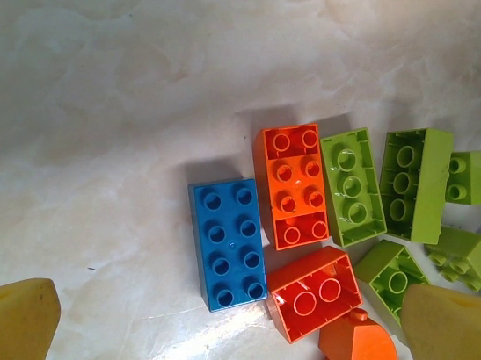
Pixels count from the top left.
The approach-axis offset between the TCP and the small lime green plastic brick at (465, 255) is 0.09 meters.
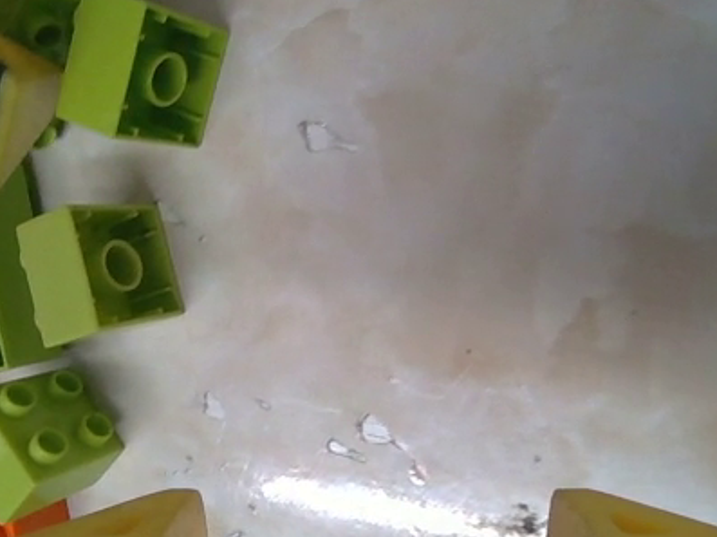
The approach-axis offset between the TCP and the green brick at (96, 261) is 0.09 meters.
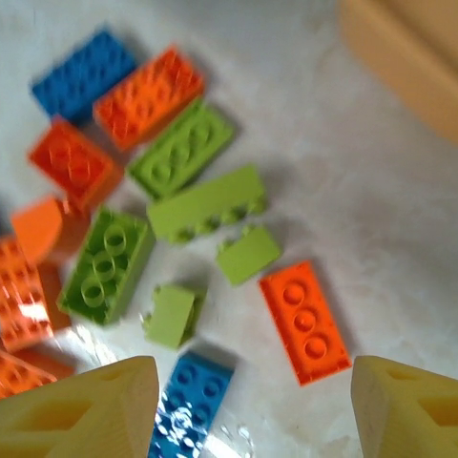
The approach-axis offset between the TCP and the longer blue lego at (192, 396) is 0.08 meters.
